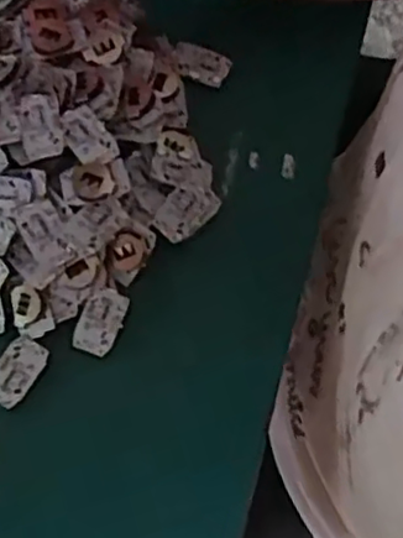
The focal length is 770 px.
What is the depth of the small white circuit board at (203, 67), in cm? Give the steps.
Endpoints: (174, 50), (229, 72)
True size ≈ 3.0 cm
Apparent size = √((229 - 174)² + (72 - 50)²) = 59 px
Depth = focal length × true size / apparent size = 770 × 3.0 / 59 = 39.2 cm
